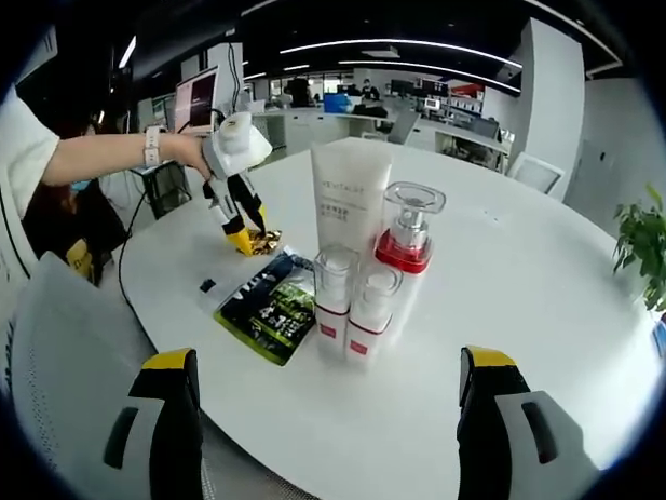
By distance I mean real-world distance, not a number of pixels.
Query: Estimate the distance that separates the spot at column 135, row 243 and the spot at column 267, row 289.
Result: 14.6 inches or so.
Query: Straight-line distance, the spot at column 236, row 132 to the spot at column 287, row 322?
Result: Roughly 8.9 inches in a straight line.
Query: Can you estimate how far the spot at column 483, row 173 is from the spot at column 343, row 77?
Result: Best guess: 203.0 inches.
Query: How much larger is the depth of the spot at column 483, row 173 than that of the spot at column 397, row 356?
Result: Close to 21.4 inches.
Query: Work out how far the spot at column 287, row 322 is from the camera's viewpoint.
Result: Estimated at 9.7 inches.
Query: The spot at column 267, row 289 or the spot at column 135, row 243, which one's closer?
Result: It looks like the spot at column 267, row 289 is nearer.
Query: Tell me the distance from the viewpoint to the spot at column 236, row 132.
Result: Depth: 8.7 inches.
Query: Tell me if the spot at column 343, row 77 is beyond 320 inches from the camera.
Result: nope
